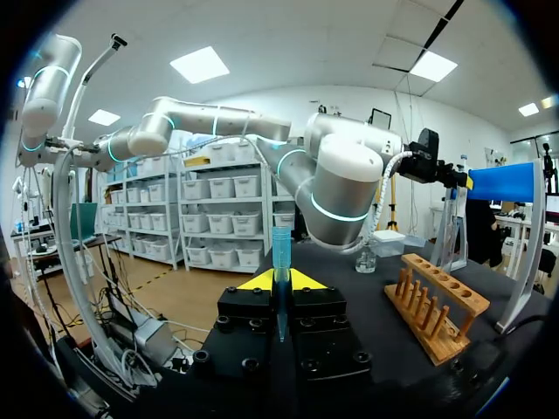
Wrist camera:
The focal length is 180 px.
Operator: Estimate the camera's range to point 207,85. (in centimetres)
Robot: 216.1 centimetres
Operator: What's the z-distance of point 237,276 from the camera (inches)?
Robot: 82.6 inches
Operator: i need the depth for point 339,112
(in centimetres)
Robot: 232.4 centimetres
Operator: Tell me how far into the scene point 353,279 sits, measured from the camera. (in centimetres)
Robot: 41.8 centimetres
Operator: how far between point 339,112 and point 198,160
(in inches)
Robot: 80.0 inches
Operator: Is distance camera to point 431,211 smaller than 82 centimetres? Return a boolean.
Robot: false
